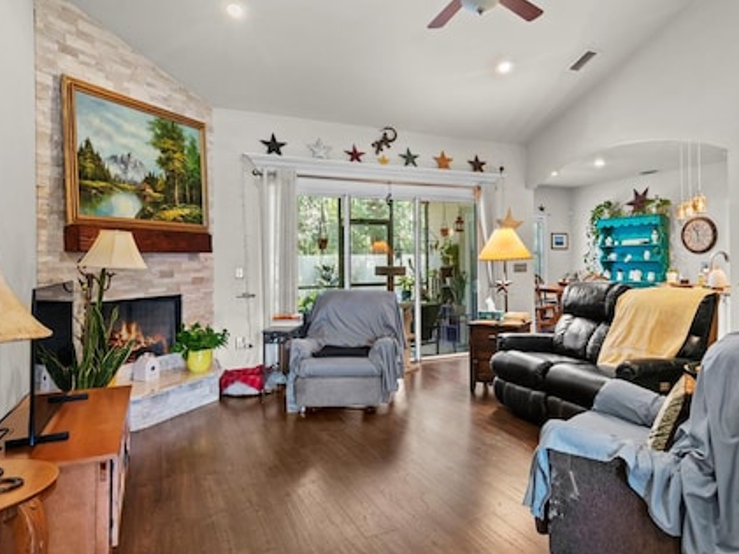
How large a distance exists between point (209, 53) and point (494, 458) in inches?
162

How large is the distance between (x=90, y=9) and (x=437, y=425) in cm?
421

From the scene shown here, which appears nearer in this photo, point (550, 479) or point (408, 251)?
point (550, 479)

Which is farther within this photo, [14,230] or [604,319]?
[604,319]

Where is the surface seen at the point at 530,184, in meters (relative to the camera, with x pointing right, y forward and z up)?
(2.30, 7.06, 1.31)

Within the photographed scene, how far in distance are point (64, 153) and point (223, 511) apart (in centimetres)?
296

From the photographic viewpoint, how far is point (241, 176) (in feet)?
18.3

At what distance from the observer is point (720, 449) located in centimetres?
165

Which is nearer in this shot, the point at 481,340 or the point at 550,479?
the point at 550,479

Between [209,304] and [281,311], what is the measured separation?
0.73 m

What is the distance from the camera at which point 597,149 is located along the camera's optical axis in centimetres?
581

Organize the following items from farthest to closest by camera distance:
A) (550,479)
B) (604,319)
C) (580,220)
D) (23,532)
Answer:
(580,220), (604,319), (550,479), (23,532)

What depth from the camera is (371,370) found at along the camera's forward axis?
4.37m

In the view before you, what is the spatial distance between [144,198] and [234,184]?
3.43ft

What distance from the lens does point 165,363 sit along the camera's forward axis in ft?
16.3

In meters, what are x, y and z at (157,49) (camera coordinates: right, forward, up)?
(-1.82, 4.63, 1.98)

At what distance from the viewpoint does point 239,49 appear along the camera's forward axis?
15.3 ft

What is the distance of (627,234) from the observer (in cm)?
867

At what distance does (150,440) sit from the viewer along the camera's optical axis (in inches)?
158

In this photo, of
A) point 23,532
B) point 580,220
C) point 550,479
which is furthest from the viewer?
point 580,220

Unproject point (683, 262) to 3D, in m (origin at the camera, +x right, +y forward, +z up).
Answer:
(5.08, 7.83, 0.24)

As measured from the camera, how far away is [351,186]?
20.1 feet

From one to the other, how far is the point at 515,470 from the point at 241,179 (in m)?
3.99
